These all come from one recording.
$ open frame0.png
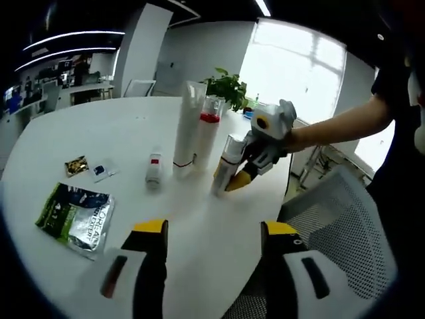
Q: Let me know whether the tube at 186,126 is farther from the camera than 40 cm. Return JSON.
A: {"answer": false}
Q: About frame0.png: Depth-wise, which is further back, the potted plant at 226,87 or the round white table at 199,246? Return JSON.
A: {"answer": "potted plant"}
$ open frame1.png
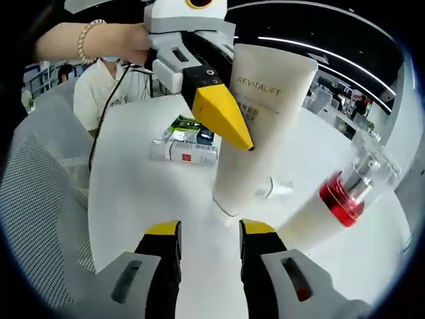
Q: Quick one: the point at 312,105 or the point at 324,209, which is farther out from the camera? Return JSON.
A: {"answer": "point at 312,105"}
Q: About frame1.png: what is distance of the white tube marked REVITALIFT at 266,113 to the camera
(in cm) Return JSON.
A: {"answer_cm": 7.8}
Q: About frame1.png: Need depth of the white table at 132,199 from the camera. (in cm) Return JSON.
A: {"answer_cm": 18.1}
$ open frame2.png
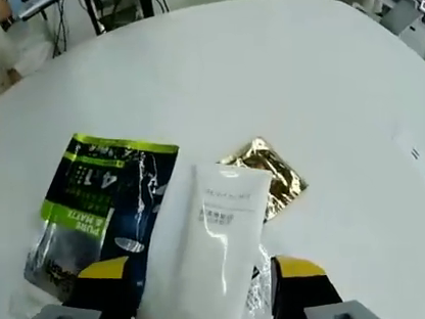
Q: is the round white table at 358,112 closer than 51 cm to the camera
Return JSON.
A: {"answer": true}
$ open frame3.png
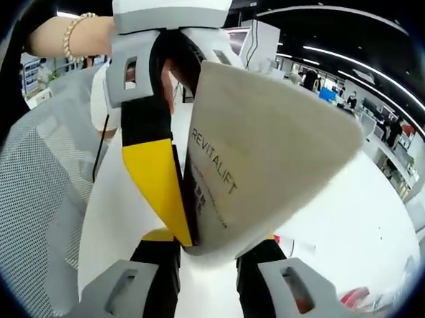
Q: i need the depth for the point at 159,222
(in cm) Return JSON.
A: {"answer_cm": 18.6}
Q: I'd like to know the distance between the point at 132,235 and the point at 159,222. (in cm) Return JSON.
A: {"answer_cm": 4.3}
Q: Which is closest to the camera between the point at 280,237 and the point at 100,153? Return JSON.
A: {"answer": "point at 280,237"}
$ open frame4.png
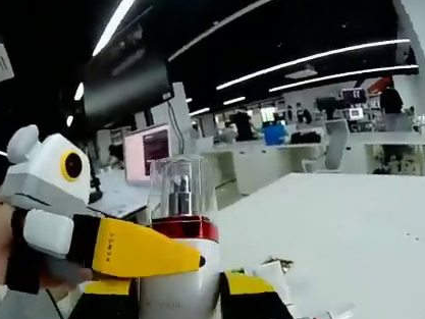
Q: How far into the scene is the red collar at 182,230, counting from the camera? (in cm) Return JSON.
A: {"answer_cm": 9.7}
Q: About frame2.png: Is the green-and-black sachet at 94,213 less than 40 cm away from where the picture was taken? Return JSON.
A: {"answer": true}
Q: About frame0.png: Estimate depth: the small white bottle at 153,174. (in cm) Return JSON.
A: {"answer_cm": 22.9}
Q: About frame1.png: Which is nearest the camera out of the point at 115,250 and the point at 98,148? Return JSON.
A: {"answer": "point at 115,250"}
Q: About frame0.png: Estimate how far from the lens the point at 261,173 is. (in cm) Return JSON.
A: {"answer_cm": 25.1}
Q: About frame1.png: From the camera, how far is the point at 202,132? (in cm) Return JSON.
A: {"answer_cm": 32.9}
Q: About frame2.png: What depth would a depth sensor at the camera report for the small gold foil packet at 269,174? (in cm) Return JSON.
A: {"answer_cm": 16.8}
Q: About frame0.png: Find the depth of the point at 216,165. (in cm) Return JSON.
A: {"answer_cm": 37.1}
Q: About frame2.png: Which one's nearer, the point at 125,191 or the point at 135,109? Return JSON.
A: {"answer": "point at 125,191"}
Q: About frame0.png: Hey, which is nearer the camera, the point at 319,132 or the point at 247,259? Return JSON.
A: {"answer": "point at 247,259"}
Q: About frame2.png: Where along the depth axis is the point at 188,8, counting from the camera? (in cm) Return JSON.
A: {"answer_cm": 38.5}
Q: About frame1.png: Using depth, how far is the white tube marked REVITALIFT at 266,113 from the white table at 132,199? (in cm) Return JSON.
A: {"answer_cm": 20.1}
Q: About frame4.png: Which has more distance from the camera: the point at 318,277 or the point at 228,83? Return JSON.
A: {"answer": "point at 228,83"}
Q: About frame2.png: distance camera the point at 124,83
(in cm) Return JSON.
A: {"answer_cm": 24.8}
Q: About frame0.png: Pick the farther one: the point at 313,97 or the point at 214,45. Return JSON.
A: {"answer": "point at 214,45"}
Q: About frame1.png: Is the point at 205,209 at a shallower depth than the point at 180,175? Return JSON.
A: {"answer": true}
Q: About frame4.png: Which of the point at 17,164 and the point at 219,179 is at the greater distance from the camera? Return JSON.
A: {"answer": "point at 219,179"}
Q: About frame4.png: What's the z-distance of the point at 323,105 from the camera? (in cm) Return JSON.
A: {"answer_cm": 506.2}
